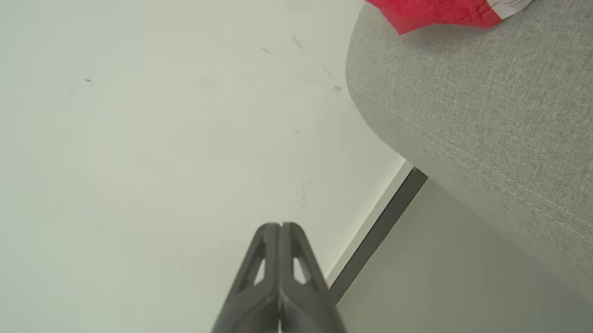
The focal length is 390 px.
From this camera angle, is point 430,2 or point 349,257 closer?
point 430,2

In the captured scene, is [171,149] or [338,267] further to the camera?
[338,267]

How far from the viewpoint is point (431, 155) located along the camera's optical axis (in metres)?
0.302

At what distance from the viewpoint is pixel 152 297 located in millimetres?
717

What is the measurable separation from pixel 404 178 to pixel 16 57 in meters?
0.614

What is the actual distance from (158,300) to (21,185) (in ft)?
1.017

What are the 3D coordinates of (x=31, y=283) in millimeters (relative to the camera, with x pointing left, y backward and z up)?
(478, -658, -208)

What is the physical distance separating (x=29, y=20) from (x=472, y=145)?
551 millimetres

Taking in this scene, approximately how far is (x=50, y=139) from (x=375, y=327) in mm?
630

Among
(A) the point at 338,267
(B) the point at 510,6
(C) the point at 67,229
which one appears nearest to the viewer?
(B) the point at 510,6

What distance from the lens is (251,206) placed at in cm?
67.7

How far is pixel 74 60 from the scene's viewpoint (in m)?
0.538

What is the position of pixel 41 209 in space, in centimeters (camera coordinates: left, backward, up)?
(41.2, -60.9, -6.9)

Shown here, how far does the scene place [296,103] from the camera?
2.028 feet

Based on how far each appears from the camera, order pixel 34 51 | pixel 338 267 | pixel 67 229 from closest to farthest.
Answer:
1. pixel 34 51
2. pixel 67 229
3. pixel 338 267

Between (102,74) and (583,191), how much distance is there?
56.7 cm

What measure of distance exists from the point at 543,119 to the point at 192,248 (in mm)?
612

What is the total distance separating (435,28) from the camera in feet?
0.944

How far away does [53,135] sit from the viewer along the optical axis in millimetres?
570

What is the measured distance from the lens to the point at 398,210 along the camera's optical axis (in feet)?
2.409

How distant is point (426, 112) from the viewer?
0.947ft

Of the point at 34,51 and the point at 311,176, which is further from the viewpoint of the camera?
the point at 311,176

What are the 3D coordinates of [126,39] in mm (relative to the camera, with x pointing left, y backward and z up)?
(228, -541, 168)
